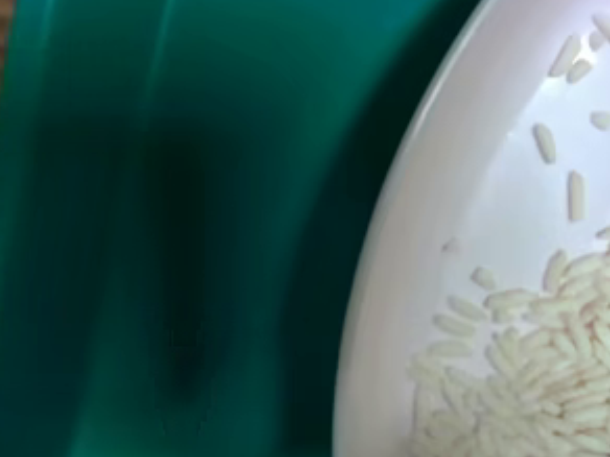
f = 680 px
What is the Euclidean distance between the spot at (255, 80) and the spot at (278, 122) (inches)?
0.3 inches
Quick check: how far is the spot at (441, 234) from the spot at (517, 251) (inches)?
0.5 inches
What distance separates the spot at (441, 234) from the camera?
Options: 4.1 inches | 1.9 inches
4.1 inches
the depth at the spot at (523, 278)?
Options: 8.7 inches | 4.1 inches
4.1 inches
